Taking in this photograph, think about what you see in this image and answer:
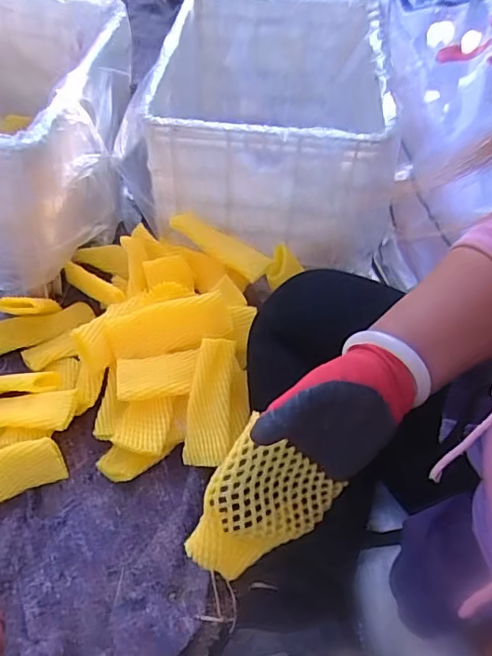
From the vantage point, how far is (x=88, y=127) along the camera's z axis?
28.68 inches

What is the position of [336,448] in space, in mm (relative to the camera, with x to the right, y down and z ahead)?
(73, 98, 422)

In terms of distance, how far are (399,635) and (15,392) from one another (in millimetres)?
525

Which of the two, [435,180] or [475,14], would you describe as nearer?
[435,180]

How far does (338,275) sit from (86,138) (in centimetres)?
37.8

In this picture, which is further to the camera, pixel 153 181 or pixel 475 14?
pixel 475 14

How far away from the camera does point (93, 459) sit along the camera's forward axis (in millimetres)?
663

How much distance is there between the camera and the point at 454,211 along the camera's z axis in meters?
0.859

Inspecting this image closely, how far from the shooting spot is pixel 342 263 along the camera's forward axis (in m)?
0.906

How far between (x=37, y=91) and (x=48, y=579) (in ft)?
3.037

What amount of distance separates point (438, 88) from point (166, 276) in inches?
27.68

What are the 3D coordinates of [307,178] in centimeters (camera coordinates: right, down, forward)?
(8.7, -20.9, 77.3)

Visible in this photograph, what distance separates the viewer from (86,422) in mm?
682

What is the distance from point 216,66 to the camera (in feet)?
3.758

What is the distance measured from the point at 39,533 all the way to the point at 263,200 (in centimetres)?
54.2

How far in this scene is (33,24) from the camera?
97.9cm

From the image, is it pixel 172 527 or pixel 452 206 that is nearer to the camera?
pixel 172 527

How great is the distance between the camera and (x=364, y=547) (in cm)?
55.6

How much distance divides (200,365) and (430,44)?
1006 millimetres

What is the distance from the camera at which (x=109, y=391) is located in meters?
0.664

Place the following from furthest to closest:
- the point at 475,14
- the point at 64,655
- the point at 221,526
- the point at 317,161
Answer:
the point at 475,14, the point at 317,161, the point at 64,655, the point at 221,526

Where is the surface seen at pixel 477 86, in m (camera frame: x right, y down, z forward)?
(0.454, -0.468, 1.087)

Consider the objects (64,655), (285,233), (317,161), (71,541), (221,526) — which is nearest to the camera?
(221,526)
